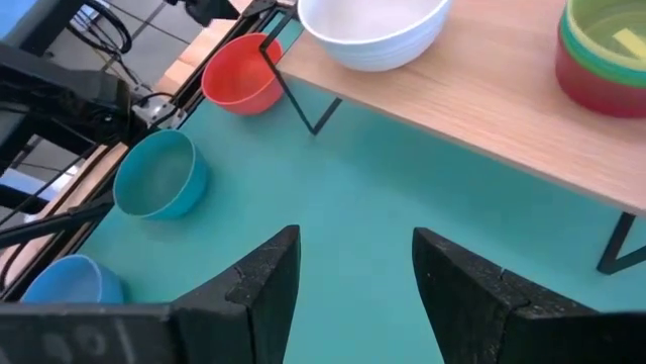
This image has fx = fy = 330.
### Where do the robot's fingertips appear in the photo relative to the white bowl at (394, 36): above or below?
below

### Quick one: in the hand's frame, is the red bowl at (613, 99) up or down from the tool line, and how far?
3.0cm up

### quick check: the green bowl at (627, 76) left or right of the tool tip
right

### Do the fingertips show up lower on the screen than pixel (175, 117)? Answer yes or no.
yes

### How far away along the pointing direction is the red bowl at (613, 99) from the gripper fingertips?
approximately 15.2cm

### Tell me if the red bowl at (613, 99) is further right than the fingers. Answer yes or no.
yes

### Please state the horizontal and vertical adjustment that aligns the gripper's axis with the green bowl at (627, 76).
19.2cm right and 4.7cm up

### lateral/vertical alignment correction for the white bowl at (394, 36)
4.7cm right and 7.5cm up

